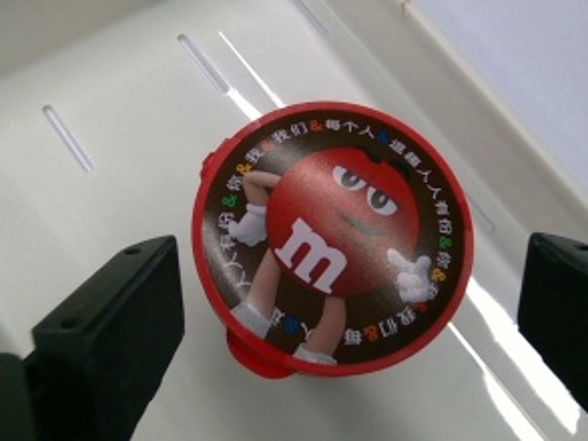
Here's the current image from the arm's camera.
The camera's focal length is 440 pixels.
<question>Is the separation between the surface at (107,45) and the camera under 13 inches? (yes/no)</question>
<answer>yes</answer>
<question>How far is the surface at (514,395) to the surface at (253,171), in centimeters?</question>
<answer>14</answer>
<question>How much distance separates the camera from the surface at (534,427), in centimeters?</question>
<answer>16</answer>
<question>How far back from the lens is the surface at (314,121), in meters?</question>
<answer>0.11</answer>
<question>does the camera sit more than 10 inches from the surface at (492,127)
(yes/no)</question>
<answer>no</answer>
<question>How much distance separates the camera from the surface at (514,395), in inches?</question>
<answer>6</answer>
